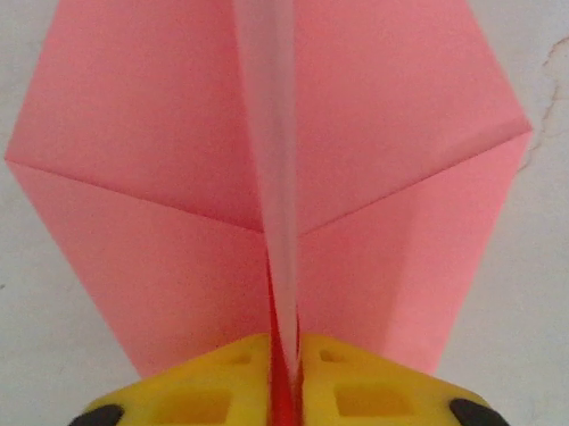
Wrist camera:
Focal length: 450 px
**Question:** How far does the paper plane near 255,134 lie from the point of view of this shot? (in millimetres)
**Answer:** approximately 111 mm

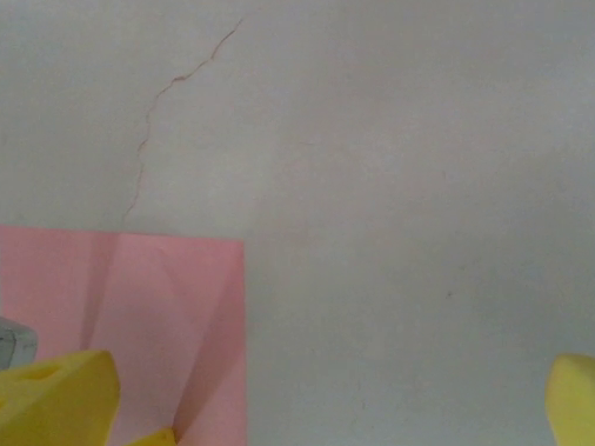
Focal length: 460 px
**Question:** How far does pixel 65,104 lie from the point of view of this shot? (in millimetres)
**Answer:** approximately 275 mm

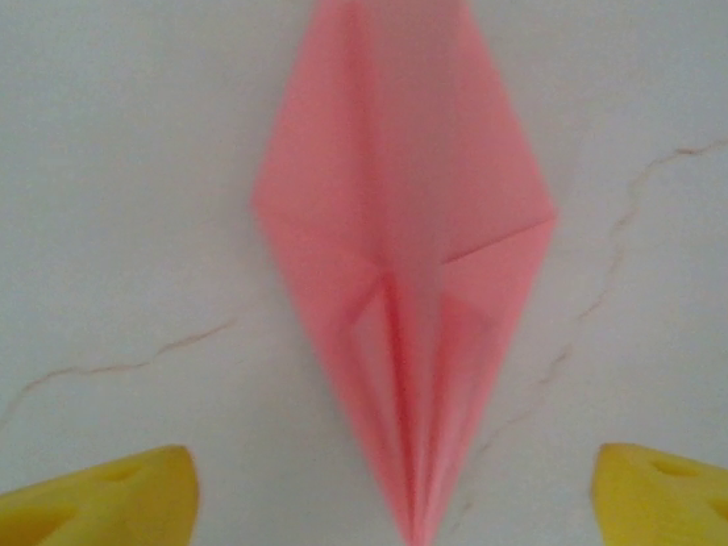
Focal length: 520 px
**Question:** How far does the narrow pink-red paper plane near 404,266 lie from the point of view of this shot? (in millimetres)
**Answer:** approximately 185 mm

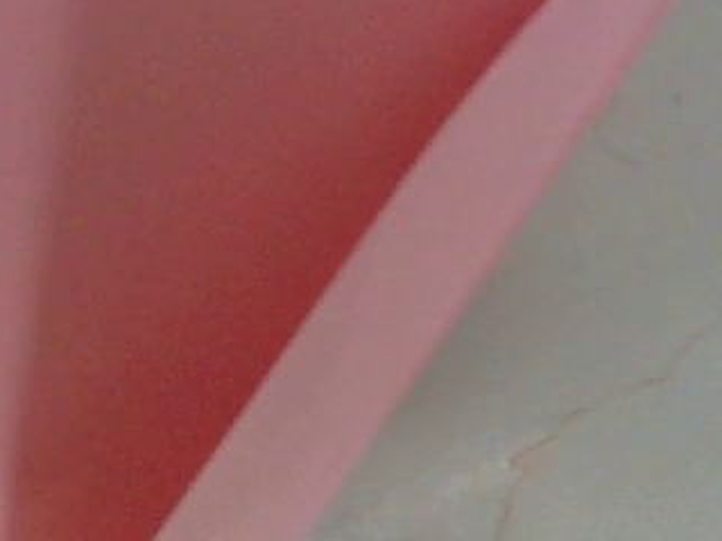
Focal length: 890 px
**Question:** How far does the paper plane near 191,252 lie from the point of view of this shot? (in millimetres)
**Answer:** approximately 111 mm

